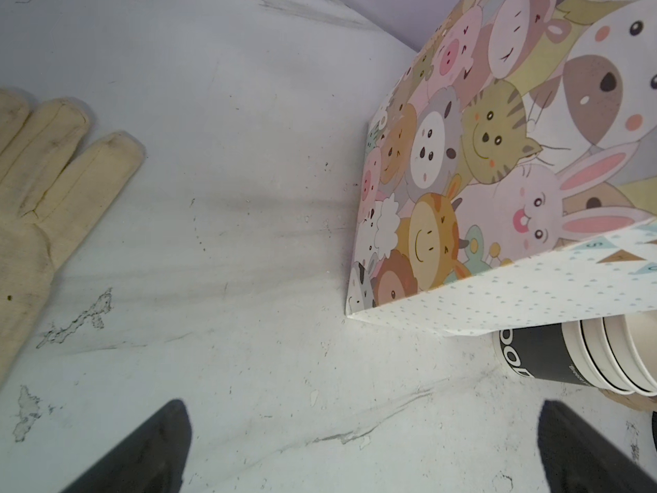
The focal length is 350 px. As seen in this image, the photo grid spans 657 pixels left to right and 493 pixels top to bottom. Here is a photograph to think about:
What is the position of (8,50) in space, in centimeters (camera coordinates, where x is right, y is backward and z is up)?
(-24.2, -28.8, 14.1)

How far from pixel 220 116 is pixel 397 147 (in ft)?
0.552

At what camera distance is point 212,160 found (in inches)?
12.49

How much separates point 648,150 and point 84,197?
327mm

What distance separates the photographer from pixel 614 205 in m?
0.113

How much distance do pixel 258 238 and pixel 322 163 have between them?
100 mm

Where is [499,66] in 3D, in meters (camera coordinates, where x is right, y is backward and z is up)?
(0.095, -0.179, 0.094)

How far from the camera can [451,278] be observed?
0.190 m

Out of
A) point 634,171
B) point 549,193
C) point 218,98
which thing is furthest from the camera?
point 218,98

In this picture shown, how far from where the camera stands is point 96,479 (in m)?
0.076

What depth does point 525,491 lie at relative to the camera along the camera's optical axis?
1.088ft

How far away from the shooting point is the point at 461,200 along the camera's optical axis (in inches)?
7.54

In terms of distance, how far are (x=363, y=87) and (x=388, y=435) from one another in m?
0.341

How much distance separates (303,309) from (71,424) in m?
0.161

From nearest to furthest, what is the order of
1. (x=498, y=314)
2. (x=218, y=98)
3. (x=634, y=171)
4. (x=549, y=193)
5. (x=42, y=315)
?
(x=634, y=171) → (x=549, y=193) → (x=498, y=314) → (x=42, y=315) → (x=218, y=98)

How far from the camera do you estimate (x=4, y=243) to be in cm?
24.8

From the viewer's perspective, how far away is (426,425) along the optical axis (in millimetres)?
317

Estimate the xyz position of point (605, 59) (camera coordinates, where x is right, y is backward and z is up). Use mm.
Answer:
(110, -122, 69)

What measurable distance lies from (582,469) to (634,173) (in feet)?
0.306

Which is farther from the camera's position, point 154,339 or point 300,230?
point 300,230

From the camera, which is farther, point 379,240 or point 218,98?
point 218,98

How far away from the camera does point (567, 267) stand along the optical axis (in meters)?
0.146

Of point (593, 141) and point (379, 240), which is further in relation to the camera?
point (379, 240)
